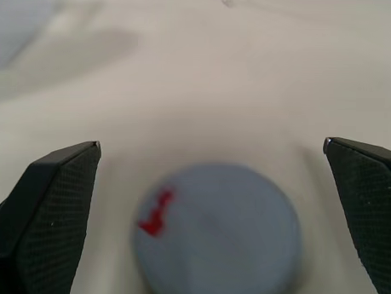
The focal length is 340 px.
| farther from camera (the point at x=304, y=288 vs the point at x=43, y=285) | the point at x=304, y=288 |
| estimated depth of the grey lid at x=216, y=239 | 0.09 metres |
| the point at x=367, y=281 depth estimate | 0.09 metres |
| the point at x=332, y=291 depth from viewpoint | 0.09 metres |
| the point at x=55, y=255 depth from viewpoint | 0.07 metres |
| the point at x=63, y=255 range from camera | 0.07 metres |
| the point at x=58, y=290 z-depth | 0.07 metres |
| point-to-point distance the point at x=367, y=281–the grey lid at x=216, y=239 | 0.04 metres |
